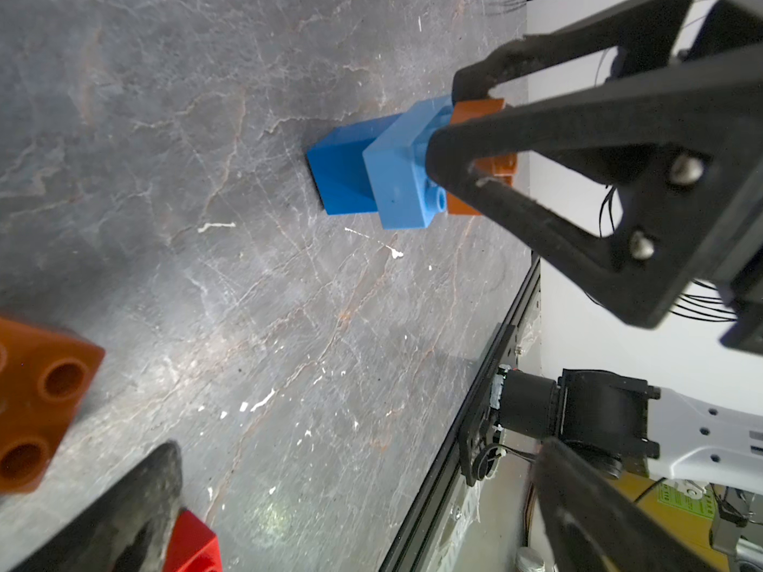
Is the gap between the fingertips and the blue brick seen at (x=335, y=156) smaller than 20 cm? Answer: Yes
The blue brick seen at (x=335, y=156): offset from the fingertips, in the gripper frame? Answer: Left 0.9 cm / up 5.0 cm / forward 10.1 cm
